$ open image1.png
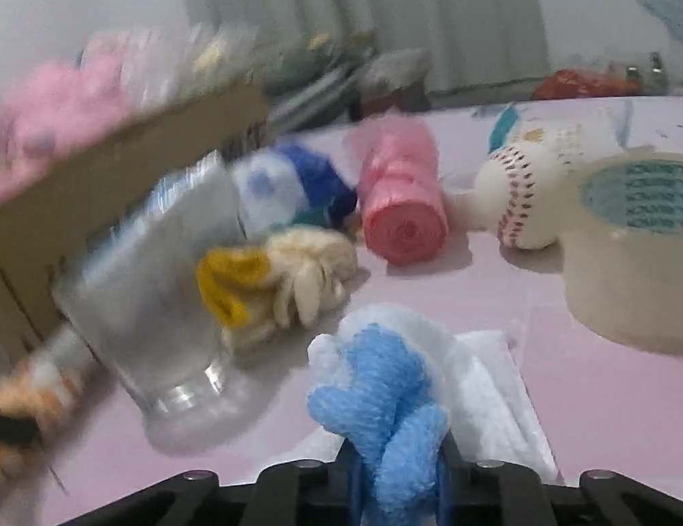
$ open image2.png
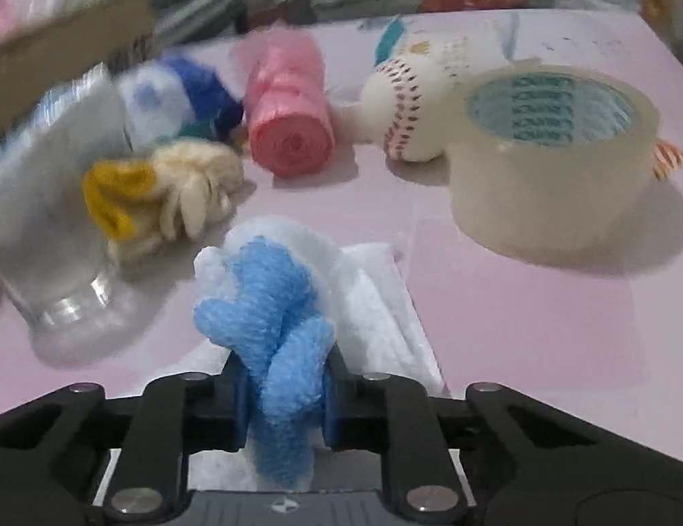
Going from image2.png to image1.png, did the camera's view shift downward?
No
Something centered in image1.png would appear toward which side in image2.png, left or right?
Left
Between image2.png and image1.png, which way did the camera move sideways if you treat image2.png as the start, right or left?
Left
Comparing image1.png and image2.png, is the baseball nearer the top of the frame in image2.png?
Yes
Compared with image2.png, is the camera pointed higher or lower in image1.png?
Higher
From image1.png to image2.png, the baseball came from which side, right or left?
Right
